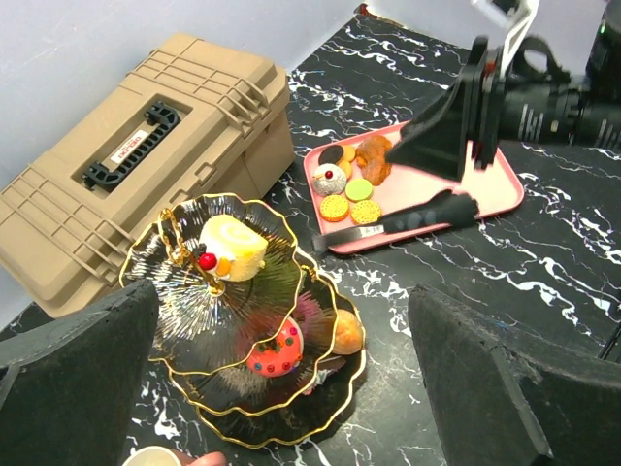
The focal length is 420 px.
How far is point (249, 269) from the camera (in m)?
0.36
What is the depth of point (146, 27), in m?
0.67
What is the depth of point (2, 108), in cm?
58.4
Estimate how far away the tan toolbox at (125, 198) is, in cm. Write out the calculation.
Actual size: about 42.3 cm
Edge pixels: (27, 290), (272, 63)
Size in pixels = sqrt((272 - 27)^2 + (290 - 63)^2) = 334 px
Distance = focal length * actual size / size in pixels = 420 * 42.3 / 334 = 53.2 cm
